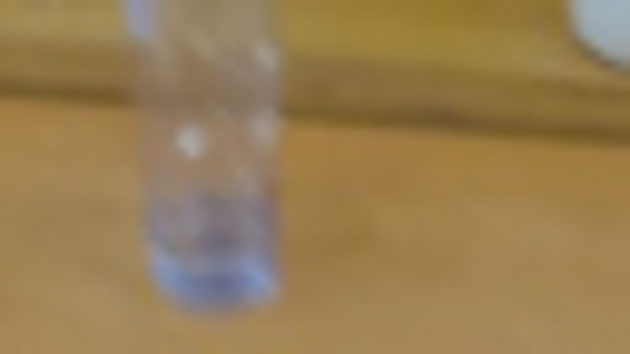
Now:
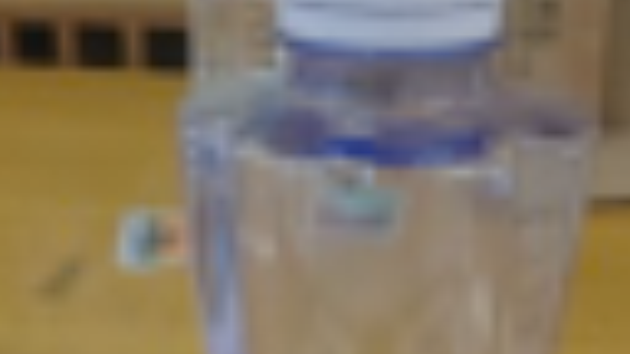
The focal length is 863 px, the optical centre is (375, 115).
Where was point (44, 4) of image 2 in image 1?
out of view
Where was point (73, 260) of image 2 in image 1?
out of view
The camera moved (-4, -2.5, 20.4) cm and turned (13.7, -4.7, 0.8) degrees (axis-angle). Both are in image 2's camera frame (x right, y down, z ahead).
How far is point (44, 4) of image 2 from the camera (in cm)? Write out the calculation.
In image 1: out of view, so can't triangulate
Depth ≈ 82.4 cm
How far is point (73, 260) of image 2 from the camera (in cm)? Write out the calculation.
In image 1: out of view, so can't triangulate
Depth ≈ 41.7 cm
